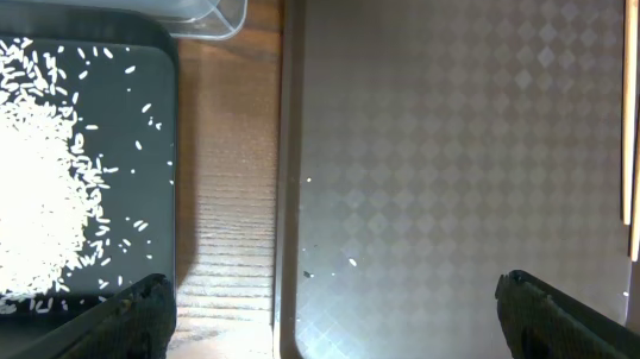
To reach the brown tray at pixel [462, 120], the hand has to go right.
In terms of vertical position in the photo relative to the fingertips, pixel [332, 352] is further down.
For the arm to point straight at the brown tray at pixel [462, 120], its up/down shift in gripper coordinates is 2.7 cm down.
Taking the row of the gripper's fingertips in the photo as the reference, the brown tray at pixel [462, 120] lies above it.
